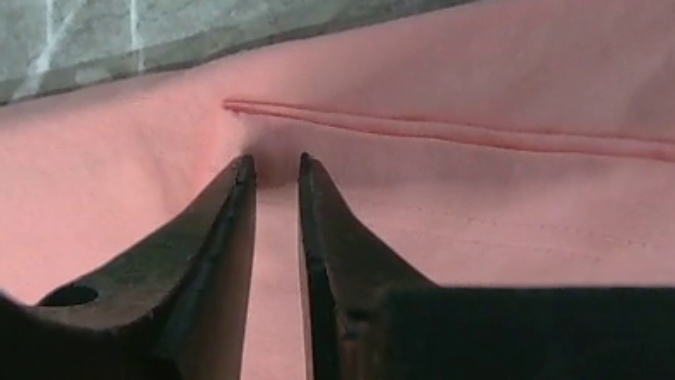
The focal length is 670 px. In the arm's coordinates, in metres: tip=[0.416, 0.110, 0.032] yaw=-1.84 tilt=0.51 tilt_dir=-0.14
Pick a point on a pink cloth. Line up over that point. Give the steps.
Pink cloth: pixel (621, 129)
Going straight down, the gripper lands at: (278, 165)
Offset right in the picture ~ 0.077 m
Offset up in the picture ~ 0.010 m
Picture right, in the arm's axes = (cos(yaw), sin(yaw)) = (cos(-1.84), sin(-1.84)) = (-0.266, -0.964)
Picture up, in the arm's axes = (-sin(yaw), cos(yaw)) = (0.964, -0.266)
Move = offset right * picture right + offset up * picture up = 0.077 * (-0.266, -0.964) + 0.010 * (0.964, -0.266) = (-0.011, -0.077) m
New position = tip + move = (0.416, 0.110) + (-0.011, -0.077) = (0.405, 0.033) m
Length of the move = sqrt((-0.011)**2 + (-0.077)**2) = 0.078 m
Already lined up (within 0.02 m)? 0.078 >= 0.02, so no
